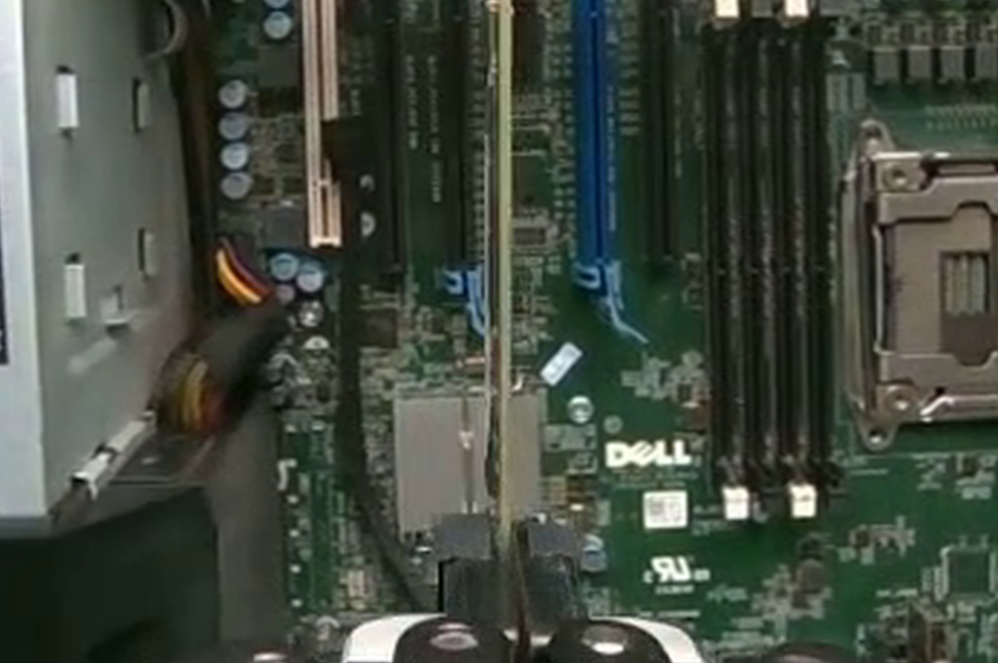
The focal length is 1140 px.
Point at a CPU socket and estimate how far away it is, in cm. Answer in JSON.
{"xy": [961, 240], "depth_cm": 35.1}
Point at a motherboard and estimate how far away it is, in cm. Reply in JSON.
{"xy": [806, 148], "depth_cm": 35.0}
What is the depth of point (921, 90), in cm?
35.3
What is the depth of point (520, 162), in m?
0.353
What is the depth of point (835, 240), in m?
0.354
